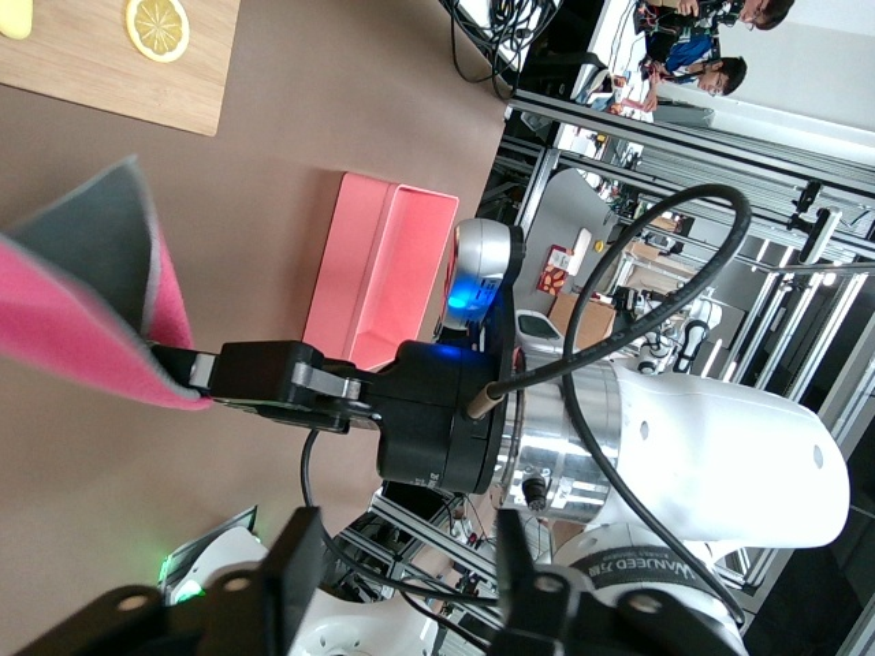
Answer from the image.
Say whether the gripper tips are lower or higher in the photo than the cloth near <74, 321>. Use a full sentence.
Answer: In the photo, the gripper tips appear lower than the cloth near <74, 321>.
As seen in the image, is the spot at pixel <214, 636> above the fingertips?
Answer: No.
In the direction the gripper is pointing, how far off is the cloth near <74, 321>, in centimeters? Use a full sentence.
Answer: Only counting the approach direction, the cloth near <74, 321> is forward of the fingertip plane by 15.5 centimeters.
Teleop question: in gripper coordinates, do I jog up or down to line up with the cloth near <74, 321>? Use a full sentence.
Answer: In the gripper's frame, pointing straight at the cloth near <74, 321> requires the gripper to move up.
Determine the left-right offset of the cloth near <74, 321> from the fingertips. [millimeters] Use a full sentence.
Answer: The arm's lateral step to align the jaws with the cloth near <74, 321> is 210 millimeters left.
